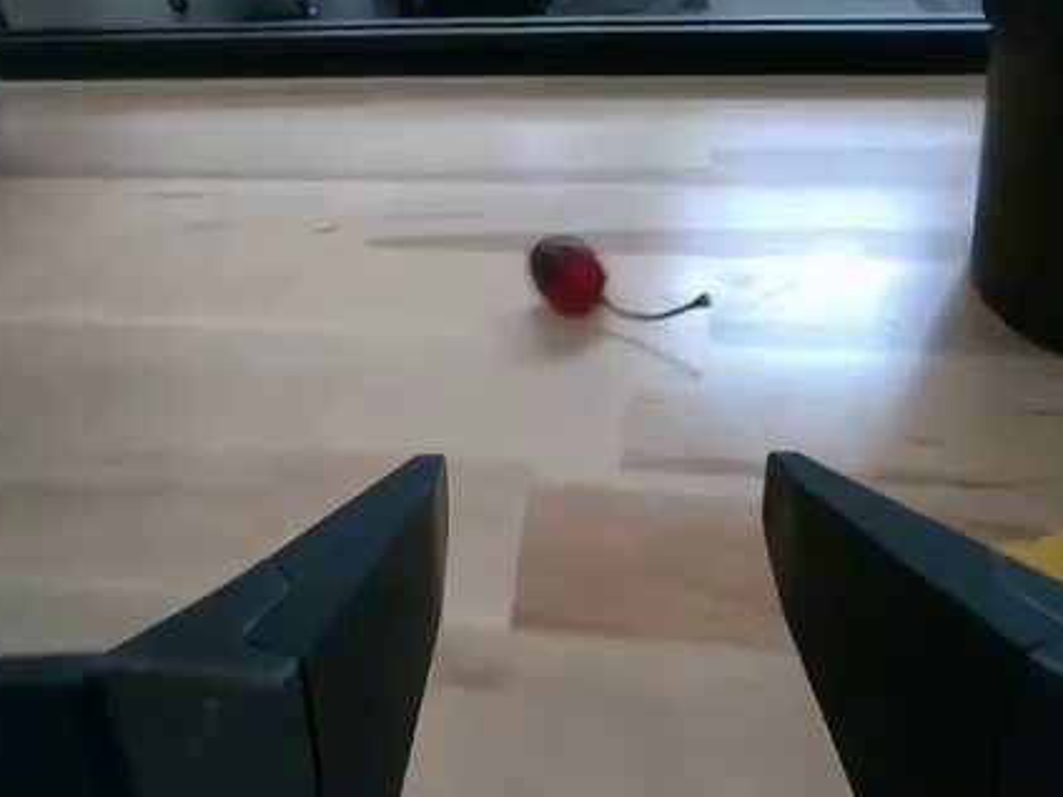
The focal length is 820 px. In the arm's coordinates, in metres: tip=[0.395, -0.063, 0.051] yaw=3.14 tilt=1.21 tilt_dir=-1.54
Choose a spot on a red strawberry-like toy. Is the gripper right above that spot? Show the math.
Red strawberry-like toy: pixel (565, 266)
Going straight down, the gripper lands at: (626, 712)
Offset right in the picture ≈ -0.008 m
Offset up in the picture ≈ 0.123 m
Picture right, in the arm's axes = (cos(yaw), sin(yaw)) = (cos(3.14), sin(3.14)) = (-1.000, 0.002)
Picture up, in the arm's axes = (-sin(yaw), cos(yaw)) = (-0.002, -1.000)
Move = offset right · picture right + offset up · picture up = -0.008 · (-1.000, 0.002) + 0.123 · (-0.002, -1.000) = (0.008, -0.123) m
Target = tip + move = (0.395, -0.063) + (0.008, -0.123) = (0.403, -0.186) m
Length of the move = √(0.008² + (-0.123)²) = 0.123 m
Lined up (within 0.02 m)? 0.123 ≥ 0.02, so no
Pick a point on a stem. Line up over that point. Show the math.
Stem: pixel (700, 304)
Going straight down, the gripper lands at: (626, 712)
Offset right in the picture ≈ 0.032 m
Offset up in the picture ≈ 0.123 m
Picture right, in the arm's axes = (cos(yaw), sin(yaw)) = (cos(3.14), sin(3.14)) = (-1.000, 0.002)
Picture up, in the arm's axes = (-sin(yaw), cos(yaw)) = (-0.002, -1.000)
Move = offset right · picture right + offset up · picture up = 0.032 · (-1.000, 0.002) + 0.123 · (-0.002, -1.000) = (-0.032, -0.123) m
Target = tip + move = (0.395, -0.063) + (-0.032, -0.123) = (0.363, -0.186) m
Length of the move = √((-0.032)² + (-0.123)²) = 0.127 m
Lined up before moving (within 0.02 m)? 0.127 ≥ 0.02, so no
